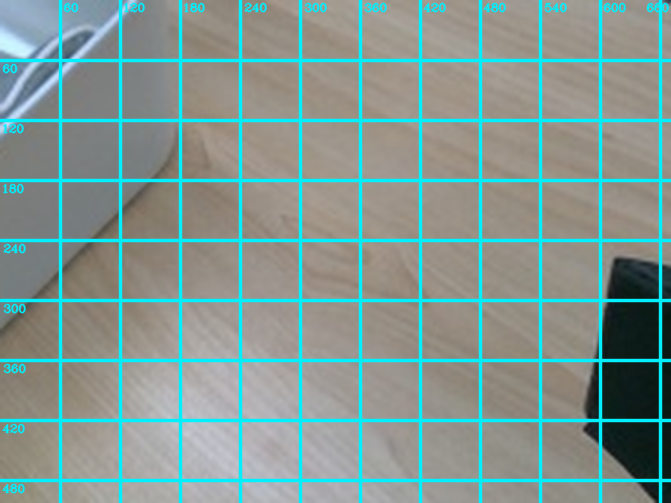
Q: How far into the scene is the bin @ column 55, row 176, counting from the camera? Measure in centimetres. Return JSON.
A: {"result_cm": 20.7}
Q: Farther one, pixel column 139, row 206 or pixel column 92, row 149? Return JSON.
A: {"result": "pixel column 139, row 206"}
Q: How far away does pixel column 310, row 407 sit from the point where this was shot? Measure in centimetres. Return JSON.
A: {"result_cm": 24.0}
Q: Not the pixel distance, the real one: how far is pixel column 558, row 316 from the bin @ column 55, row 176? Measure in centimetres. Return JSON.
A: {"result_cm": 17.3}
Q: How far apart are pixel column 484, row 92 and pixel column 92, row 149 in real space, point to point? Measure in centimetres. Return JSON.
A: {"result_cm": 17.0}
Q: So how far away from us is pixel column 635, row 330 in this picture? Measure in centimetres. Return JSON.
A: {"result_cm": 9.1}
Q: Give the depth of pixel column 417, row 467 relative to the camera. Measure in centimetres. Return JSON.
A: {"result_cm": 23.4}
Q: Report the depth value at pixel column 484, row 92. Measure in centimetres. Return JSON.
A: {"result_cm": 31.5}
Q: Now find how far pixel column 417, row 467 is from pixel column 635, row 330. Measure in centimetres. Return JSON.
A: {"result_cm": 15.4}
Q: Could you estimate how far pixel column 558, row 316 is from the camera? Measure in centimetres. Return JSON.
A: {"result_cm": 26.4}
